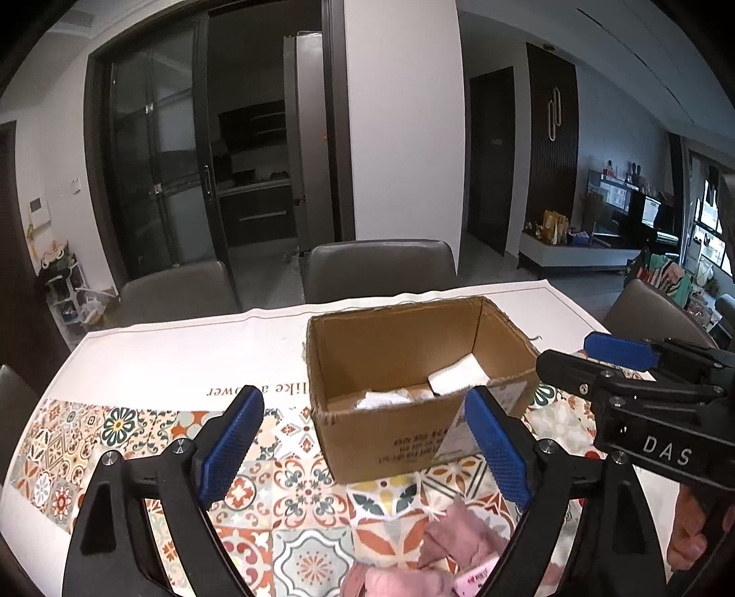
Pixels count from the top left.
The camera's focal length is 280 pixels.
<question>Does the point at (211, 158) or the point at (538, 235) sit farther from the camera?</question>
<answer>The point at (538, 235).</answer>
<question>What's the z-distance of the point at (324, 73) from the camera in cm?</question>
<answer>100.7 centimeters.</answer>
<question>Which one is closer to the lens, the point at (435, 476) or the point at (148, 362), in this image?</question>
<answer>The point at (435, 476).</answer>
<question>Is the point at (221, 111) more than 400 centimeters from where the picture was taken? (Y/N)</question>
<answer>N.</answer>
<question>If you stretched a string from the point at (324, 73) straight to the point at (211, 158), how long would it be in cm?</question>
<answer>71.4 centimeters.</answer>
